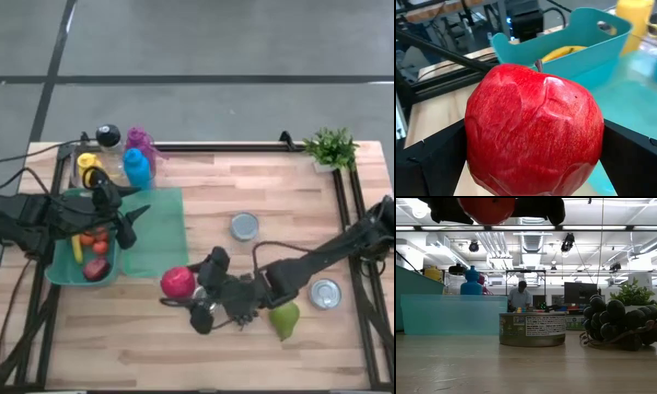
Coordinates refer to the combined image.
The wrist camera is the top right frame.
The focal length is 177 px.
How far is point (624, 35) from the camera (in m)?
0.326
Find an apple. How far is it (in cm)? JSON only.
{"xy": [534, 130], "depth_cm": 7.2}
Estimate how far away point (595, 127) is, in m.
0.080
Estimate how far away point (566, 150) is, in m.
0.072
